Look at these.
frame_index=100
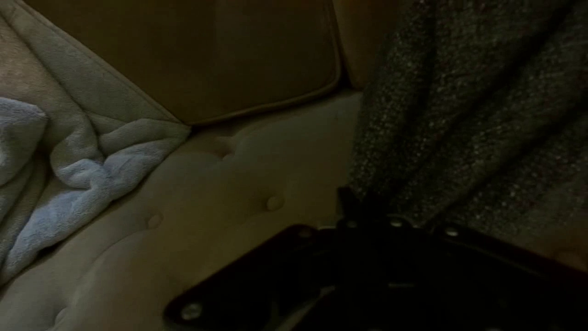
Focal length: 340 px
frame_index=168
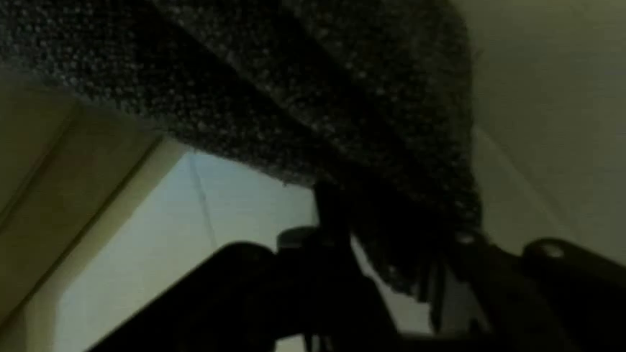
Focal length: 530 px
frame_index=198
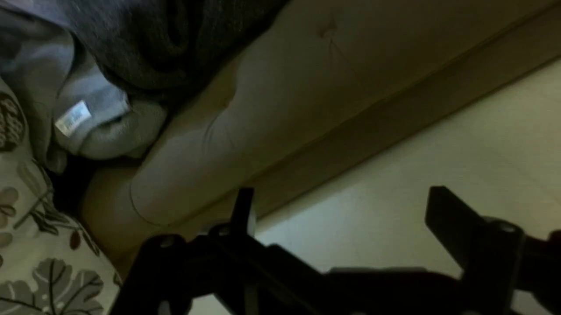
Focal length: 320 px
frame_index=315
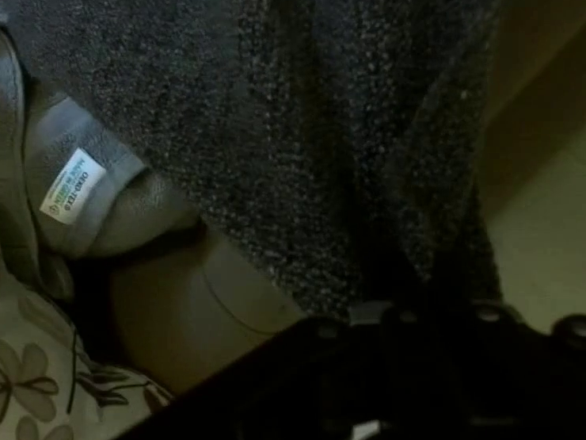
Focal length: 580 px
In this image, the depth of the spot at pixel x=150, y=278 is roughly 45.7cm.
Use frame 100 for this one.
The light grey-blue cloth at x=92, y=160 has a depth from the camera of 45.6cm.
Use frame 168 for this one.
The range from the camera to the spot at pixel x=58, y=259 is 44.9cm.
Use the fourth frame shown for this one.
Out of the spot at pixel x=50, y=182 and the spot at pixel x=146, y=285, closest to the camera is the spot at pixel x=50, y=182.
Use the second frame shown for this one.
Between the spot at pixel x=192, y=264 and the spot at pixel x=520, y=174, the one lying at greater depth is the spot at pixel x=192, y=264.
